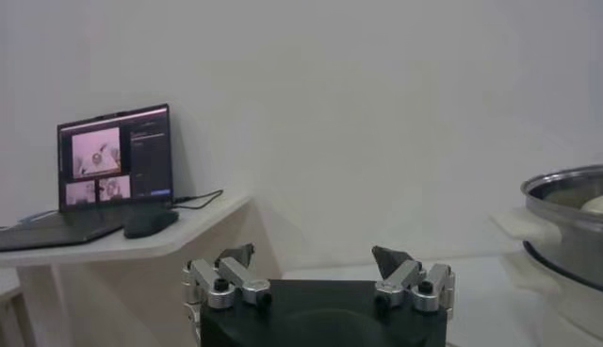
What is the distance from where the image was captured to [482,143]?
666 millimetres

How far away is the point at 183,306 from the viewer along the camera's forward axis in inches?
34.69

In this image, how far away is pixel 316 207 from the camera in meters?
0.762

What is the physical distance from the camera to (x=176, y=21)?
78.5 cm

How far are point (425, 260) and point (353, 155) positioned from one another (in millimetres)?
295

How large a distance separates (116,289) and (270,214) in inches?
21.95

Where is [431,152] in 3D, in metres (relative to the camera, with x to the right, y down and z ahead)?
(0.286, -0.050, 0.690)

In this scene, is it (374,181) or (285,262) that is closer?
(374,181)

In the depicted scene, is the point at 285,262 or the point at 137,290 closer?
the point at 285,262

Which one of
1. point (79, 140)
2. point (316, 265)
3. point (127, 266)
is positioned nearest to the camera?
point (316, 265)

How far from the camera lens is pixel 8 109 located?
0.932 meters

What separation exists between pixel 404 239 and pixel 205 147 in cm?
54.6

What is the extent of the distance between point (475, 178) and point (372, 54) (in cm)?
35.6

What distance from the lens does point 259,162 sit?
0.780 m

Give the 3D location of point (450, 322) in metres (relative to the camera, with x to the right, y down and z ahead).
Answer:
(0.238, 0.238, 0.494)

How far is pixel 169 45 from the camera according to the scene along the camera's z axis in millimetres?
797

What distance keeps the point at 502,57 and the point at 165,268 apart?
0.985 m

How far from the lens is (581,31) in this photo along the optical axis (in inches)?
23.82

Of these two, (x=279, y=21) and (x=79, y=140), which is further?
(x=79, y=140)

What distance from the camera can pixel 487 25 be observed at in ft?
2.092

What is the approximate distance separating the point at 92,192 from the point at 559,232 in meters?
0.965

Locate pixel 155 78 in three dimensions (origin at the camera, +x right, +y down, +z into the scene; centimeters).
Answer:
(-39.0, -25.4, 81.6)

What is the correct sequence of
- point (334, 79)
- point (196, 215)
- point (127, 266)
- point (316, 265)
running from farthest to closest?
point (127, 266)
point (316, 265)
point (334, 79)
point (196, 215)
